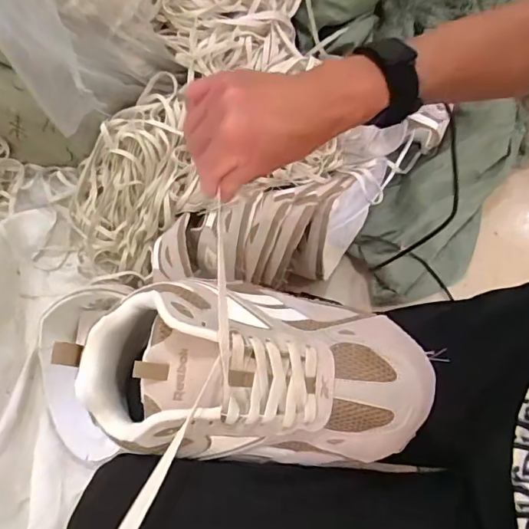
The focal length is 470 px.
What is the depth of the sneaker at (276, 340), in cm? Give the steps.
Edges: (50, 367), (432, 406)
Actual span parallel to the image plane ≈ 28.1 cm
Span in the image = √((432 − 50)² + (406 − 367)²) = 384 px
Depth = focal length × actual span ÷ span in the image = 470 × 28.1 ÷ 384 = 34.4 cm
